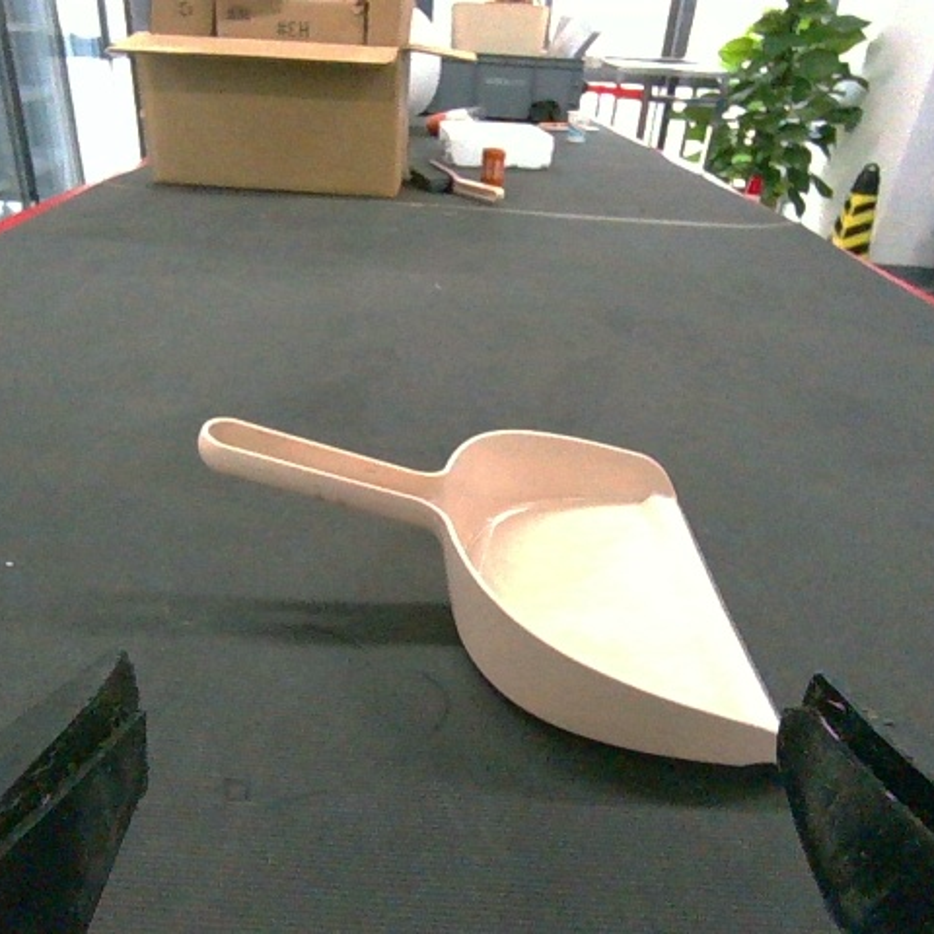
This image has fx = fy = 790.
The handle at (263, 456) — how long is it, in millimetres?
126 millimetres
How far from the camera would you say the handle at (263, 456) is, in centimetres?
37.3 centimetres
